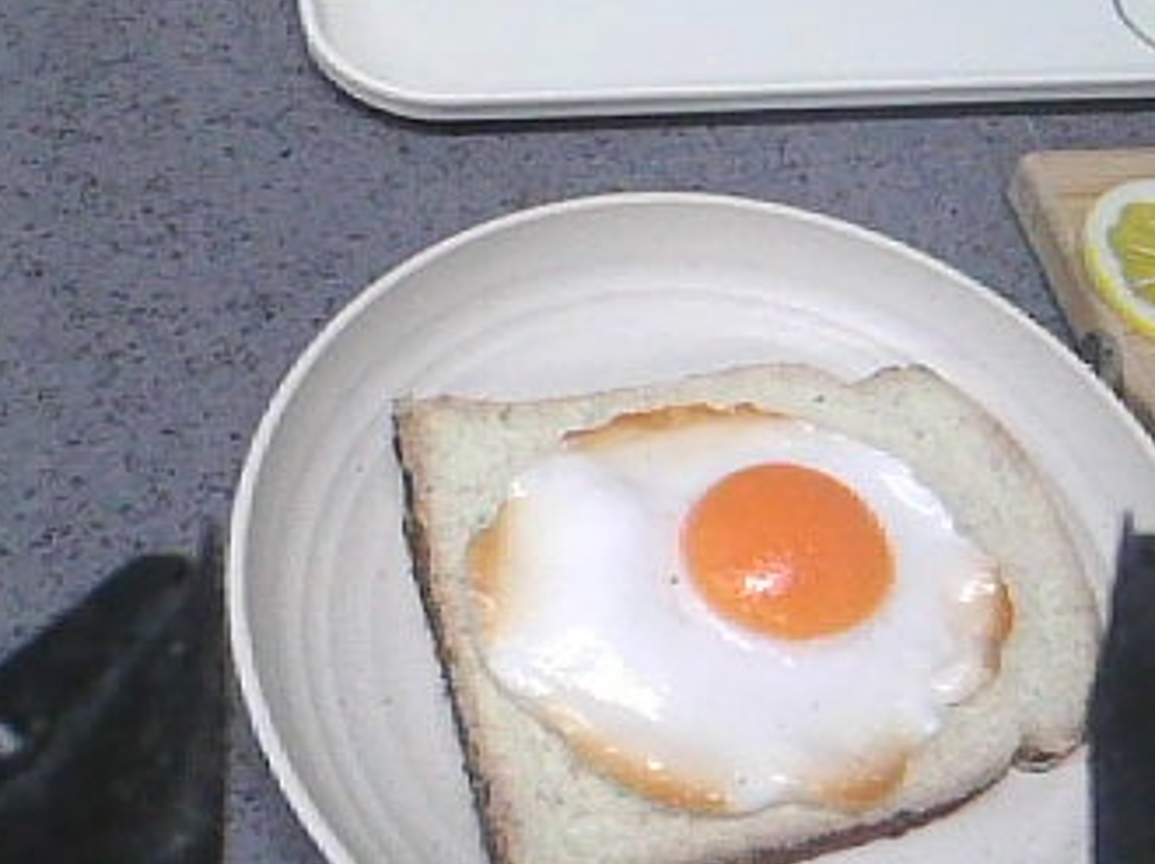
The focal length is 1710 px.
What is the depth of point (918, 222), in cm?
45.0
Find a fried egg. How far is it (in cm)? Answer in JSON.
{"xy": [726, 596], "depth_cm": 32.8}
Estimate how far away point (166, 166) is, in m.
0.411
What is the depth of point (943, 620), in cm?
33.8
